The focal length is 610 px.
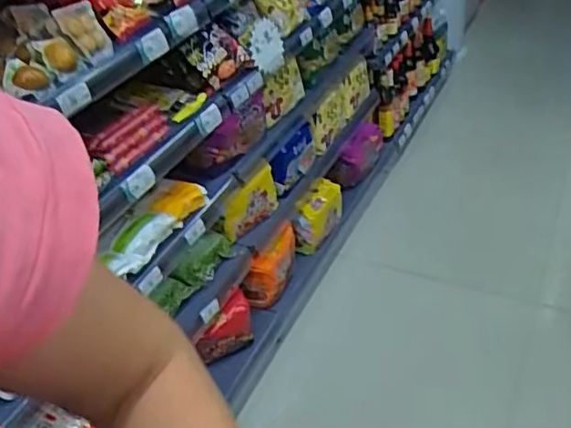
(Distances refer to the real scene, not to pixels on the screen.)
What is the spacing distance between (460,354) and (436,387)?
0.392ft

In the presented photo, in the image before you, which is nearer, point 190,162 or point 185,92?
point 185,92

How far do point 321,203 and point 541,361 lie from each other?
2.504 ft

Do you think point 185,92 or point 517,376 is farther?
point 517,376

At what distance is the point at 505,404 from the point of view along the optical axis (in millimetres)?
1705

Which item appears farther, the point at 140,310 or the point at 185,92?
the point at 185,92

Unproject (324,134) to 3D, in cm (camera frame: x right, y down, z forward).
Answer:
(10.8, -21.9, 168.9)

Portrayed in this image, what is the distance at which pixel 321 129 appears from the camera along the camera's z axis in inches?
65.84

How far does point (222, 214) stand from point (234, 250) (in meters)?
0.10

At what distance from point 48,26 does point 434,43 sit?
5.159ft

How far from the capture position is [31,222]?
257 mm

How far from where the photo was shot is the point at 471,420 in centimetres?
173.1

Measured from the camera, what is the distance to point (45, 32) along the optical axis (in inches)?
38.16

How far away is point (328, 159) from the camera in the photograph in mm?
1766

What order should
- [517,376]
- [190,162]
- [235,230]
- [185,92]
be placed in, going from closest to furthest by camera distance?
[185,92] → [190,162] → [235,230] → [517,376]

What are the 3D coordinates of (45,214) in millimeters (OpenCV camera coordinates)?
(-100, 0, 264)

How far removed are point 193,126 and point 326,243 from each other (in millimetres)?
664

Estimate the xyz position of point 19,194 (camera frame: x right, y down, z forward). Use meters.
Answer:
(-0.108, -0.008, 0.255)

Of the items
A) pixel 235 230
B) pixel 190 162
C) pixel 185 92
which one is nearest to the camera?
pixel 185 92

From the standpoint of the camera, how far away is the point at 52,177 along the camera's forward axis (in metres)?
0.27

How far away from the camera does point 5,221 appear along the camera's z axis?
0.807ft

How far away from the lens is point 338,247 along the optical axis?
179.9 centimetres

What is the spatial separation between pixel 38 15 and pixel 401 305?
1.26 m
